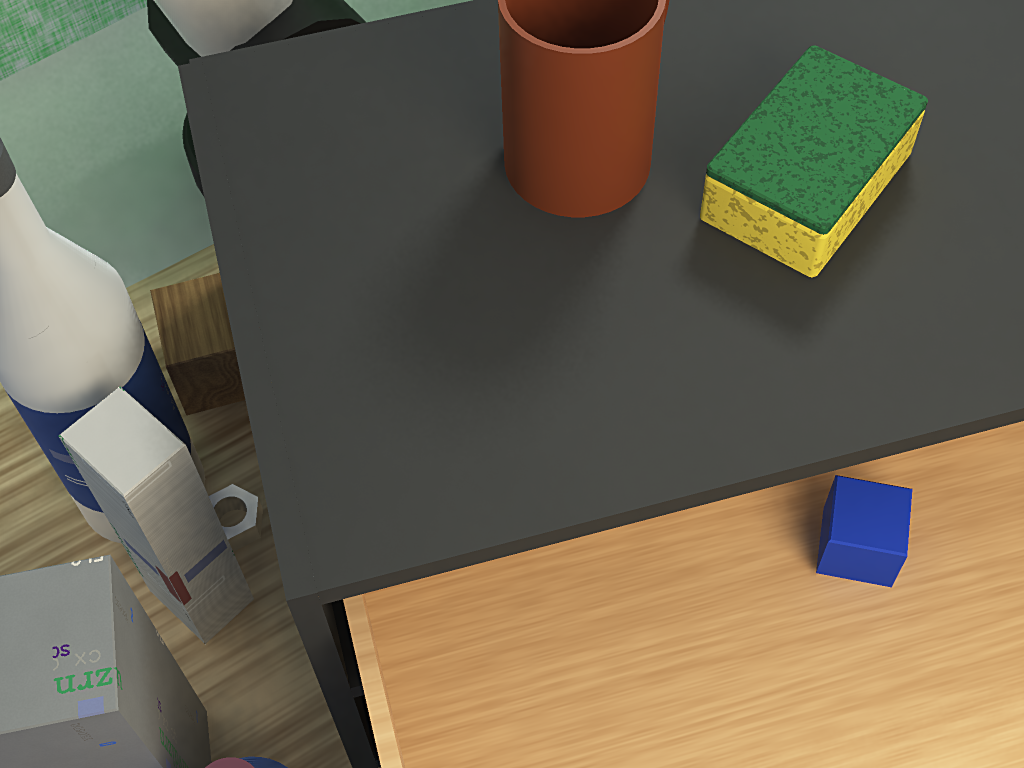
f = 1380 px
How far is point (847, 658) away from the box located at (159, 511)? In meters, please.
about 0.334 meters

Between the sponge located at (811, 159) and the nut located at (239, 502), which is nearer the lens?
the sponge

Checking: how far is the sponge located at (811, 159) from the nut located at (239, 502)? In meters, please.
about 0.399 meters

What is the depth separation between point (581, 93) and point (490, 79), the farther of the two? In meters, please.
about 0.119 meters

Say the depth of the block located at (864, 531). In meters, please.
about 0.636 meters

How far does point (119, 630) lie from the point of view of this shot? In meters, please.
about 0.585 meters

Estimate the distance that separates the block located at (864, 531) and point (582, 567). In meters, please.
about 0.134 meters

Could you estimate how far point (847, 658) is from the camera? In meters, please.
about 0.641 meters

